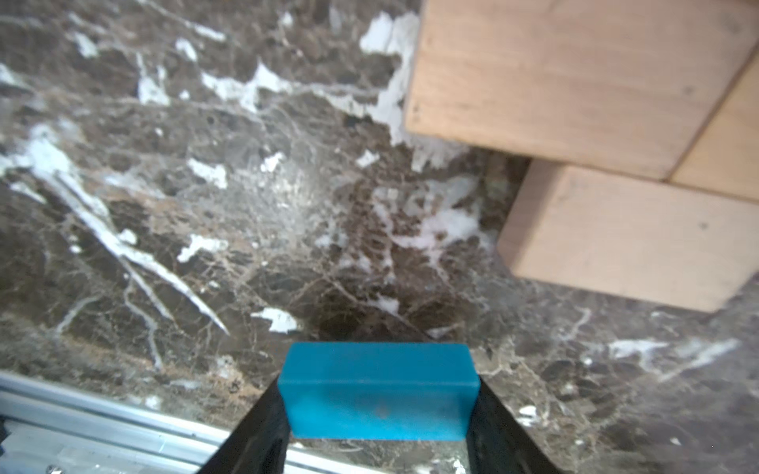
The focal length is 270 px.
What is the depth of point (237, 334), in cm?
11.1
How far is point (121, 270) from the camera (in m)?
0.10
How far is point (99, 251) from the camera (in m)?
0.10
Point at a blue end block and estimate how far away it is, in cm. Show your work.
Location: (359, 390)
Opposite edges: (279, 390), (478, 392)
Size in the image = sqrt((478 - 279)^2 + (392 - 390)^2) = 199 px
Actual size: about 6.0 cm
Depth = focal length * actual size / size in the image = 270 * 6.0 / 199 = 8.1 cm
